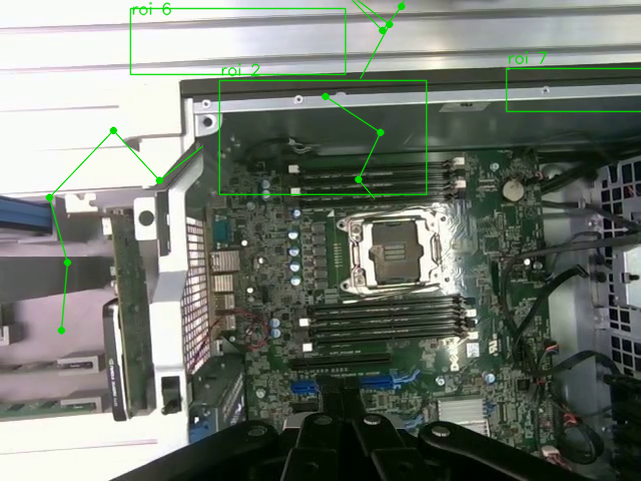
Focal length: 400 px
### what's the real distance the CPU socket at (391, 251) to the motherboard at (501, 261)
0.105 m.

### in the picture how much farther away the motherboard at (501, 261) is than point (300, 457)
0.281 m.

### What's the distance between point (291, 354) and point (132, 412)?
0.135 m.

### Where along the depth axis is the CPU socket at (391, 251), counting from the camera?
0.361 m.

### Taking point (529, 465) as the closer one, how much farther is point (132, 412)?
0.216 m.

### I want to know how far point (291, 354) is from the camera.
0.359 m.

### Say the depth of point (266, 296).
0.352 m.

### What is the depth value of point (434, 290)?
0.362 m.

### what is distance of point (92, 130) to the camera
0.378 m.

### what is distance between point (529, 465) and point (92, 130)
0.425 m.

